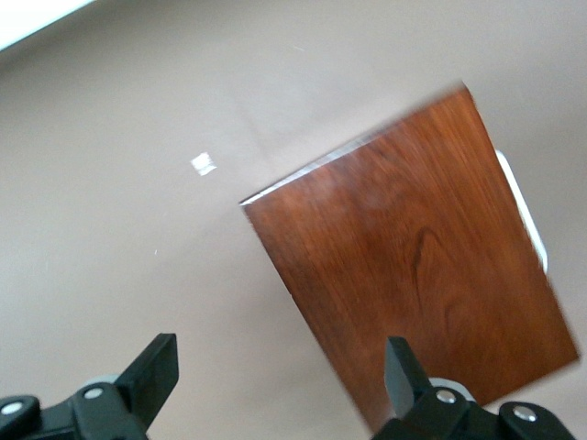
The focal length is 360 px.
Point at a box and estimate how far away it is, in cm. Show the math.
Pixel: (422, 276)
Opposite edges: (312, 332), (522, 220)
Size in pixels = sqrt((522 - 312)^2 + (332 - 220)^2) = 238 px
Actual size: about 25.3 cm
Depth = focal length * actual size / size in pixels = 360 * 25.3 / 238 = 38.3 cm
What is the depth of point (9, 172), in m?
0.566
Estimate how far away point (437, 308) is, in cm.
38.7
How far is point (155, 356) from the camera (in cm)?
13.5
